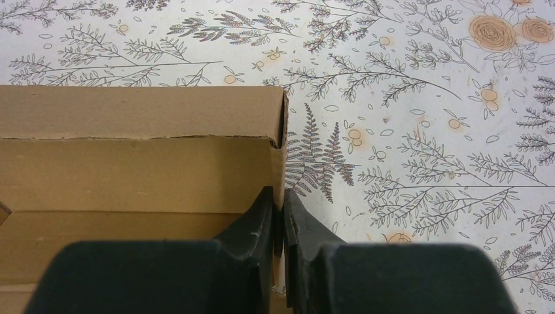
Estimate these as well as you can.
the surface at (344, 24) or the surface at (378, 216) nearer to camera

surface at (378, 216)

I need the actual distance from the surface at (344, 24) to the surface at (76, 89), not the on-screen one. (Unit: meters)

0.209

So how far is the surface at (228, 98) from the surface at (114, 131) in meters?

0.046

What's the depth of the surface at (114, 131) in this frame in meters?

0.100

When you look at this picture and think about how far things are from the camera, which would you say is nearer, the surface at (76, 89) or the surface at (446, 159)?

surface at (76, 89)

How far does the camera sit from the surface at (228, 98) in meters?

0.123

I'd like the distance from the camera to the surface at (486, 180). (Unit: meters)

0.201

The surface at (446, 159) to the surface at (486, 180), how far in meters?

0.031

